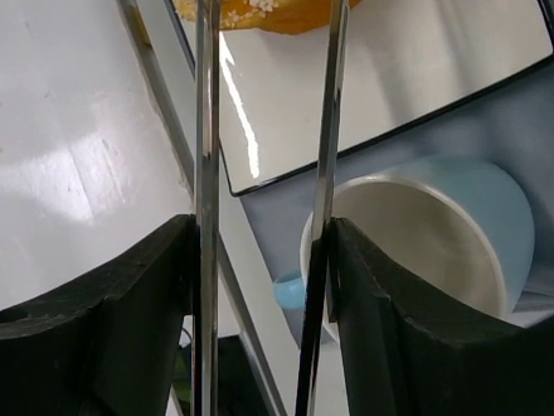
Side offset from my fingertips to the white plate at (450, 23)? Right 3.5 inches
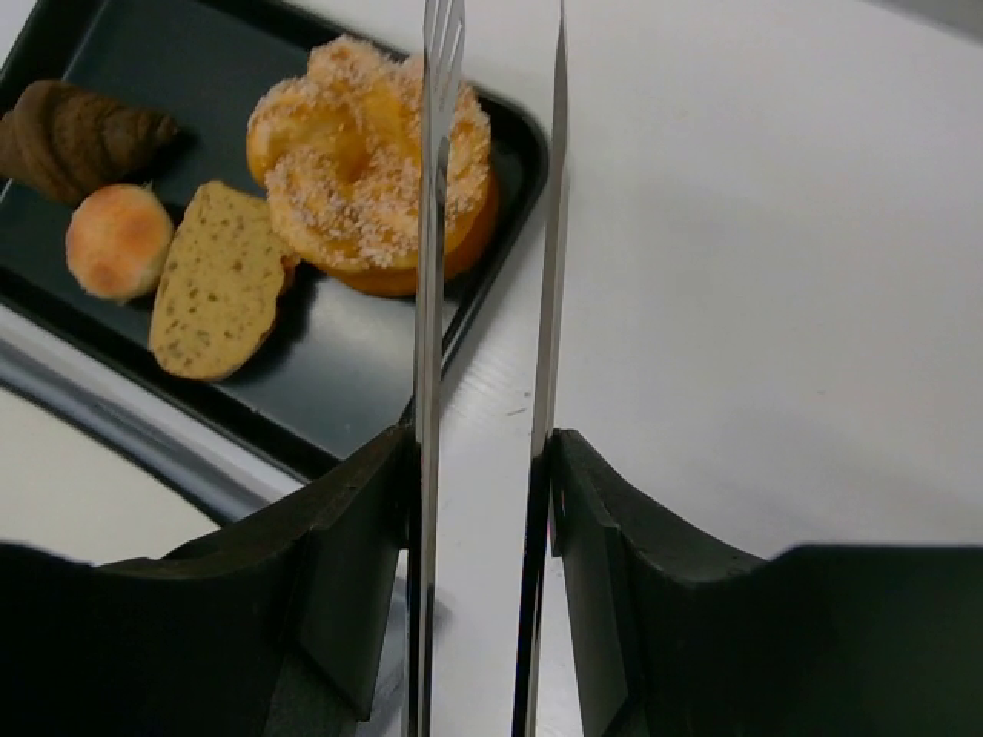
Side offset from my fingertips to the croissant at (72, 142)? Left 9.6 inches
